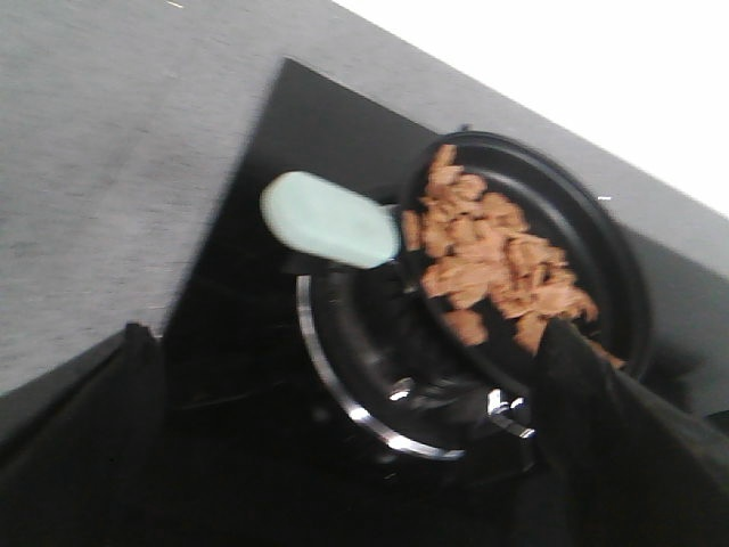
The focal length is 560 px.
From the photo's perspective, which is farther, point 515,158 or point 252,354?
point 515,158

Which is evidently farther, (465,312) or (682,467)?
(465,312)

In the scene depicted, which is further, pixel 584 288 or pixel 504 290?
pixel 584 288

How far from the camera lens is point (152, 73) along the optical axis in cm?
36.2

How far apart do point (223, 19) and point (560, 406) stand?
40.4 centimetres

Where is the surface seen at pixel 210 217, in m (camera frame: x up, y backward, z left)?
(0.018, -0.327, 0.091)

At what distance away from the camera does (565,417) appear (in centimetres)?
9.3

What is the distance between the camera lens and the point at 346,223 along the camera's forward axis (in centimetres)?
21.7

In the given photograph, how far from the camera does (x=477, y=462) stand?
0.32 meters

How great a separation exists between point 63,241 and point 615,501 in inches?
10.95

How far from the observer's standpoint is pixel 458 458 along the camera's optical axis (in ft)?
1.04

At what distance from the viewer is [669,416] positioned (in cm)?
7.5

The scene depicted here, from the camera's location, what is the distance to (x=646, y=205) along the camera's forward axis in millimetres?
568

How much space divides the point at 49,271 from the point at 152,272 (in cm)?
4.6

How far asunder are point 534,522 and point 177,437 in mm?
207

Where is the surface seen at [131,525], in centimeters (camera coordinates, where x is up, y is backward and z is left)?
(-11.5, -23.2, 9.7)

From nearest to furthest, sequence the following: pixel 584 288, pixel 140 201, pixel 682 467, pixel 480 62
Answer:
pixel 682 467 < pixel 140 201 < pixel 584 288 < pixel 480 62

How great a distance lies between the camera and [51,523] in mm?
70

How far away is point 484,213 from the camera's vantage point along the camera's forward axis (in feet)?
1.08

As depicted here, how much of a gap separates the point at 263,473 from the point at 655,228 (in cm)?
45.9

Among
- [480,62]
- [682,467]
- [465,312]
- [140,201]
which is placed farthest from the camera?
[480,62]

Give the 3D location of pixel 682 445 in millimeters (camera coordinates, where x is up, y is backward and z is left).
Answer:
(-24, -70, -39)

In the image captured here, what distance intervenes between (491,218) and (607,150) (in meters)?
0.32
